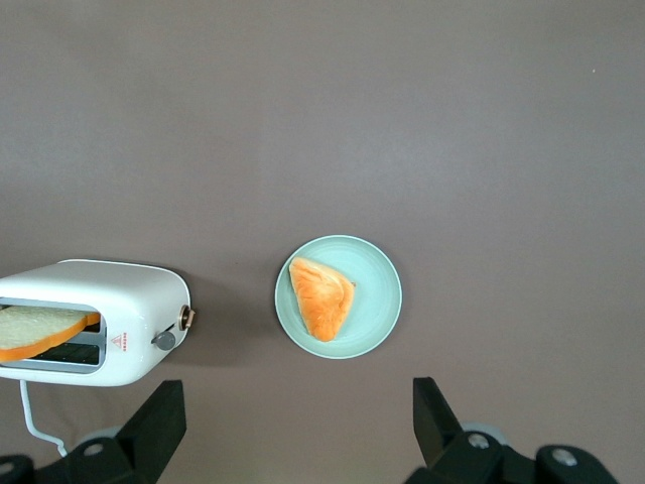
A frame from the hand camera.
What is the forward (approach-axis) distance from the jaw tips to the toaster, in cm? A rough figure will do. 33
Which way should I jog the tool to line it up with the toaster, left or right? left
